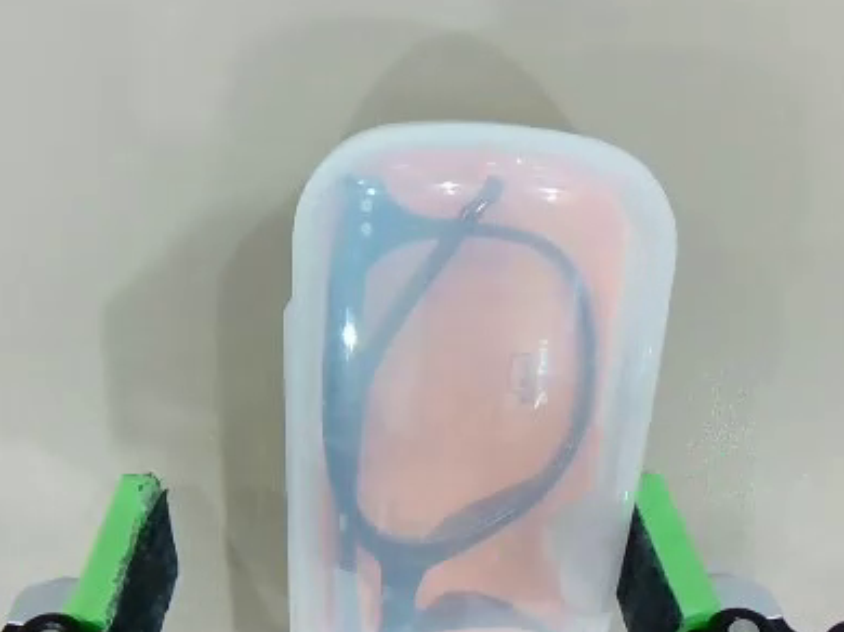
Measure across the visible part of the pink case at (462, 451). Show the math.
True span ≈ 6.2 cm
Endpoints: (285, 433), (640, 469)
Apparent span = √((640 − 285)² + (469 − 433)²) = 357 px
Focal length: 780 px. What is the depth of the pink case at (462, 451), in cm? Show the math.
Depth = focal length × true span / apparent span = 780 × 6.2 / 357 = 13.5 cm
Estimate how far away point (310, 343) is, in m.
0.127
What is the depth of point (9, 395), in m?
0.147
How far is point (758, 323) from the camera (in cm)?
15.6
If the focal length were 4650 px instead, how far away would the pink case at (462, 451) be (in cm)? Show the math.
Depth = focal length × true span / apparent span = 4650 × 6.2 / 357 = 80.8 cm
